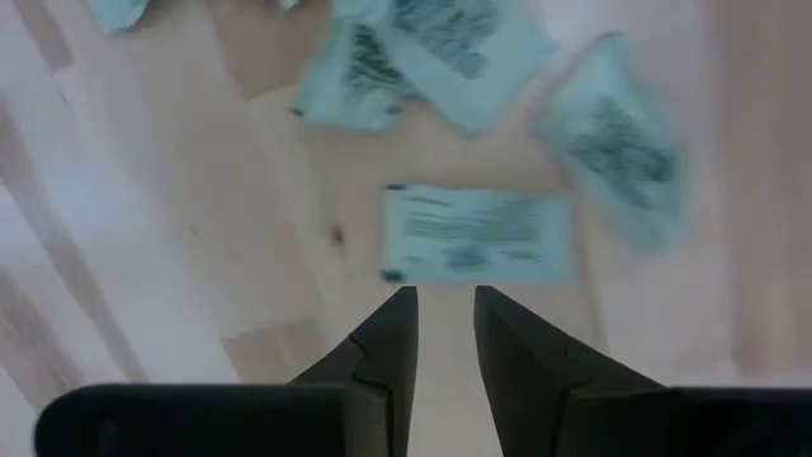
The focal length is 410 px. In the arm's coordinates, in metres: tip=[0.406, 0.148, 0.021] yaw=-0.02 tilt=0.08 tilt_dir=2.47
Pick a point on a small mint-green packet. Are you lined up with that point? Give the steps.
Small mint-green packet: at (470, 235)
Spot straight below the gripper: (445, 266)
Error right in the image ≈ 0.008 m
Error up in the image ≈ 0.010 m
Image right, in the arm's axes = (cos(yaw), sin(yaw)) = (cos(-0.02), sin(-0.02)) = (1.000, -0.020)
Image up, in the arm's axes = (-sin(yaw), cos(yaw)) = (0.020, 1.000)
Move = error right · image right + error up · image up = 0.008 · (1.000, -0.020) + 0.010 · (0.020, 1.000) = (0.008, 0.010) m
Goal = tip + move = (0.406, 0.148) + (0.008, 0.010) = (0.414, 0.158) m
Distance to move = √(0.008² + 0.010²) = 0.013 m
Lined up (within 0.02 m)? 0.013 < 0.02, so yes
